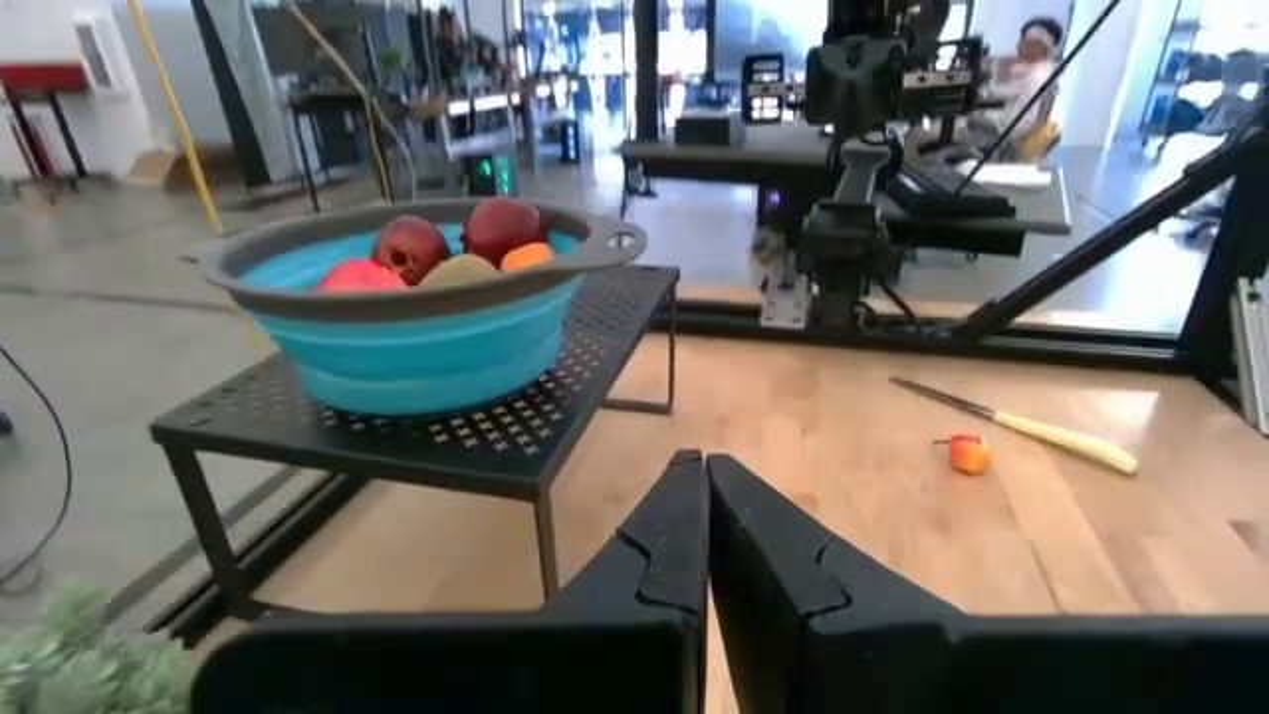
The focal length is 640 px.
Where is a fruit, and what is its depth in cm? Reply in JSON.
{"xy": [504, 227], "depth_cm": 37.8}
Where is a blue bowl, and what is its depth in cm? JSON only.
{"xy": [417, 350], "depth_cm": 28.2}
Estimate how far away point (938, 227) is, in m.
0.996
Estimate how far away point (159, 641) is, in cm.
23.5
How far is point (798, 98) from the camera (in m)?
0.529
